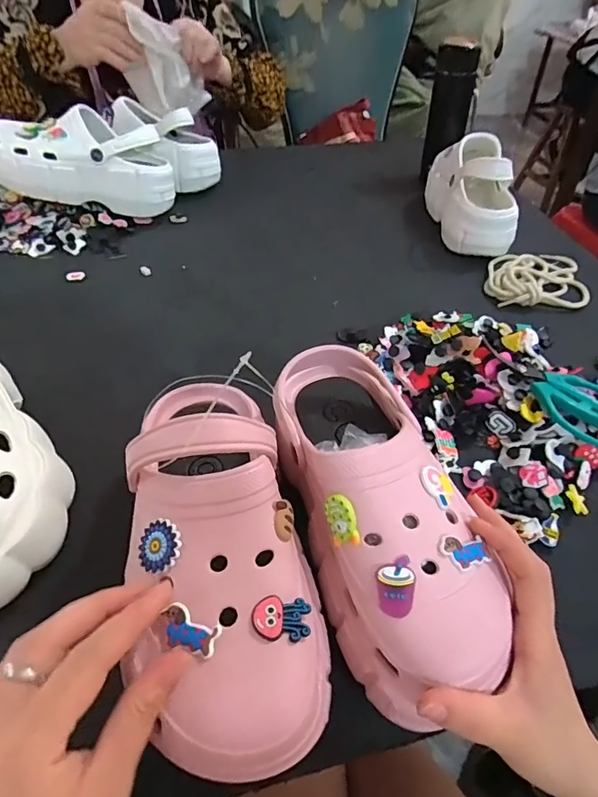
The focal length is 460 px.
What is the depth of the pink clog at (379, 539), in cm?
27.9
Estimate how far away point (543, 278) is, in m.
0.594
